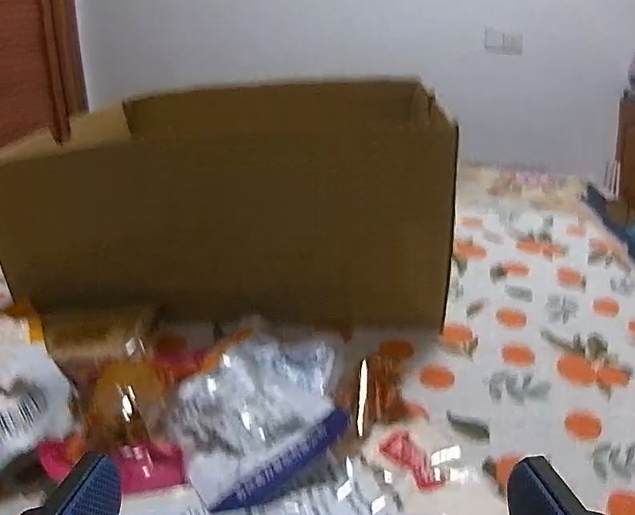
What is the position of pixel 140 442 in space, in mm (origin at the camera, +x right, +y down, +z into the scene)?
(-75, 76, 187)

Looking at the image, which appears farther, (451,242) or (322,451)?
(451,242)

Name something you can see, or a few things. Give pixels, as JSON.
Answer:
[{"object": "blue band", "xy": [288, 469]}]

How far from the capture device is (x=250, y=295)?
0.295m

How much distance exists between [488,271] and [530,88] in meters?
1.988

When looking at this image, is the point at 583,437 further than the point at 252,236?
No

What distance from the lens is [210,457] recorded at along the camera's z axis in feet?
0.607

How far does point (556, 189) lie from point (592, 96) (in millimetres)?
978

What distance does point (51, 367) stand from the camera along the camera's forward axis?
8.09 inches

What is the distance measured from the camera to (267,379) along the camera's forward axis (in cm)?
22.7

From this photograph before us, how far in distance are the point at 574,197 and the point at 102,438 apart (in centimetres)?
141.0

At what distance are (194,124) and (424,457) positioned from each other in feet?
1.330

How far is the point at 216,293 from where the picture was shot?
0.977 feet

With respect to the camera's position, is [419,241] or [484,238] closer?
[419,241]

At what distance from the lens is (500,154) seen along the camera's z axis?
7.040ft

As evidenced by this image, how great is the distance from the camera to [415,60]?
2015 mm

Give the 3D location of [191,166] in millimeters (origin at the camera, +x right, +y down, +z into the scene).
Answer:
(-67, -50, 258)

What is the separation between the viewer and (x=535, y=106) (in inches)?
79.53
